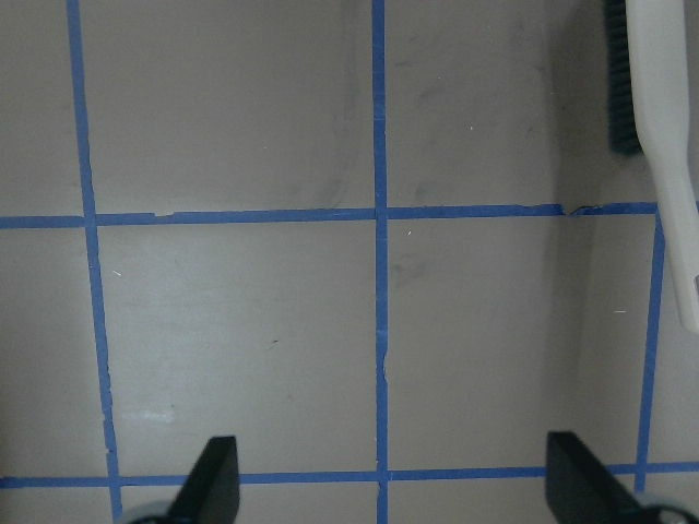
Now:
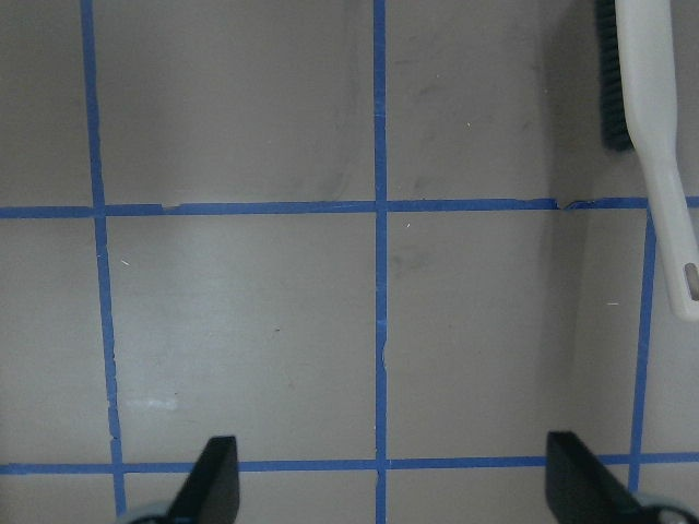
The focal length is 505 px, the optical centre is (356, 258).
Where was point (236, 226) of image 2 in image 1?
[231, 235]
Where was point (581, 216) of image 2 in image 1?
[588, 222]
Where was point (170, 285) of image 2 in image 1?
[165, 296]
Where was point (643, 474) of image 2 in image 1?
[649, 483]
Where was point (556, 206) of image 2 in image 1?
[562, 212]
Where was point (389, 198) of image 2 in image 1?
[389, 204]
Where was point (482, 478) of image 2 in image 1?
[485, 489]
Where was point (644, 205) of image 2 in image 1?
[653, 210]
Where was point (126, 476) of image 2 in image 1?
[122, 489]
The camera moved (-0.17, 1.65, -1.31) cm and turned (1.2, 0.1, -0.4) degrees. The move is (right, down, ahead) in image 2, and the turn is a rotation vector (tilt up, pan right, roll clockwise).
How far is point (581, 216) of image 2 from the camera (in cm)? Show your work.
Match in image 1: (588, 222)
Lens distortion: small
Corrected for the turn = (588, 222) rotated by (-1.2, -0.1, 0.4) degrees = (587, 234)
Disparity in y = 234 - 216 = 18 px
Pixels from centre = 234 - 258 = -24 px
Depth = (focal length × move down - pixels from centre × move ahead) / disparity = (505 × 1.65 - (-24) × (-1.31)) / 18 = (833.25 - 31.44) / 18 = 801.81 / 18 = 44.5 cm
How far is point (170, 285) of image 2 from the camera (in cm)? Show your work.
Match in image 1: (165, 296)
Lens distortion: small
Corrected for the turn = (165, 296) rotated by (-1.2, -0.1, 0.4) degrees = (163, 305)
Disparity in y = 305 - 285 = 20 px
Pixels from centre = 305 - 258 = 47 px
Depth = (focal length × move down - pixels from centre × move ahead) / disparity = (505 × 1.65 - 47 × (-1.31)) / 20 = (833.25 - (-61.57)) / 20 = 894.82 / 20 = 44.7 cm
